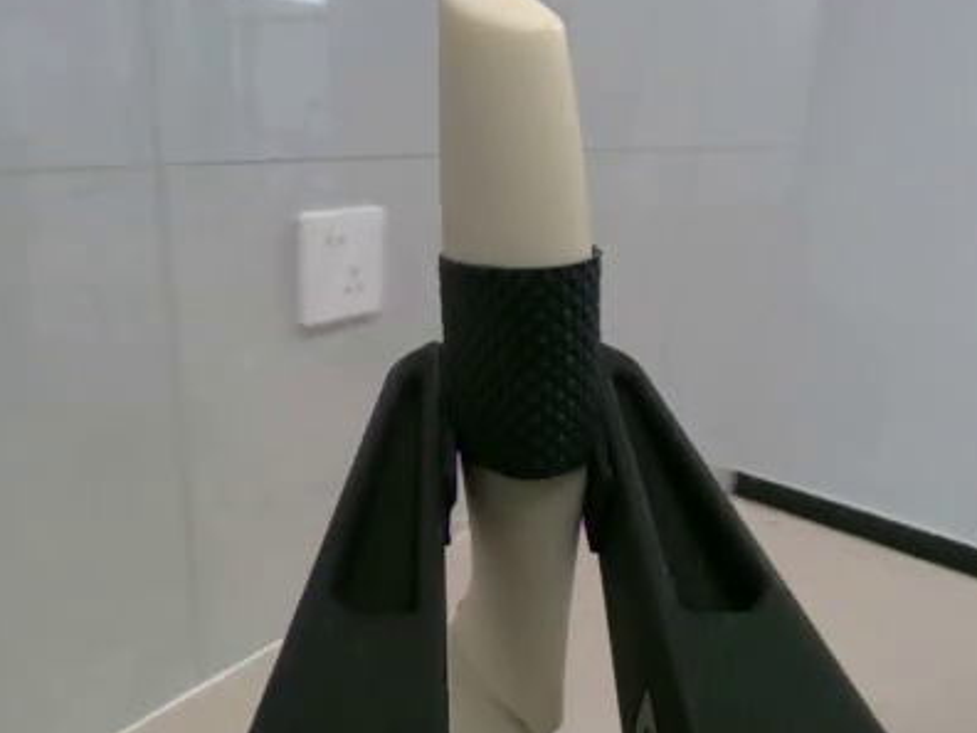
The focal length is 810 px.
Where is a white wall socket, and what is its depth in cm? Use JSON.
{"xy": [339, 262], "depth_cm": 58.8}
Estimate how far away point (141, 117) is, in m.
0.45
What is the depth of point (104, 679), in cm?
55.4
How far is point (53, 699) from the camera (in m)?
0.53
